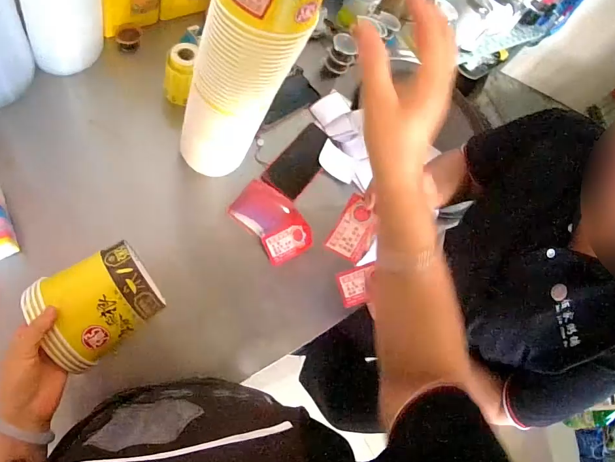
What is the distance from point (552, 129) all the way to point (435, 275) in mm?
397

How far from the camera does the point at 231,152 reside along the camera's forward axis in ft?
2.033

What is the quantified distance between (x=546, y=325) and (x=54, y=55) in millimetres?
913

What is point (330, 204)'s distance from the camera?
0.719m

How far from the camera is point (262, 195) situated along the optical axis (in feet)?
2.274

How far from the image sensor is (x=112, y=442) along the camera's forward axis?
266 mm

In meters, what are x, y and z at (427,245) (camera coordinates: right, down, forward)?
(0.101, 0.013, 0.324)

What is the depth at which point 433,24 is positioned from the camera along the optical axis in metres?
0.263

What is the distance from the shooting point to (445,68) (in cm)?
27.8

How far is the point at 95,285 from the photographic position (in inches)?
13.95

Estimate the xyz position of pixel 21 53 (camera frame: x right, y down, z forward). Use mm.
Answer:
(-489, -313, 519)

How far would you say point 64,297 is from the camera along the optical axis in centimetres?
34.7

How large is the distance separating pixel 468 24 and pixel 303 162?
2.247ft

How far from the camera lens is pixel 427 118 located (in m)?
0.286

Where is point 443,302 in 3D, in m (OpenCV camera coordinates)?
(0.123, 0.063, 0.339)
